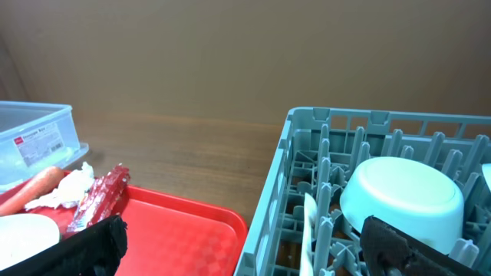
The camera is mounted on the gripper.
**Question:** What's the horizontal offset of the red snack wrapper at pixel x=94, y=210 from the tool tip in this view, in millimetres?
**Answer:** left: 208mm

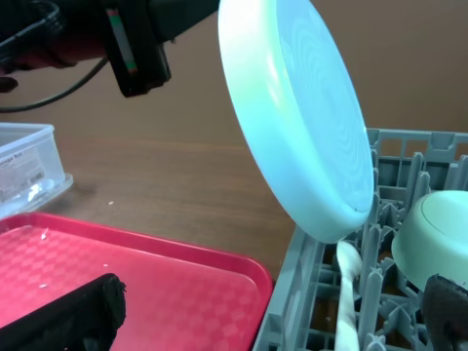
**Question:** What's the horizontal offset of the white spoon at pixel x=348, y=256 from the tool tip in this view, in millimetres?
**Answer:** right: 73mm

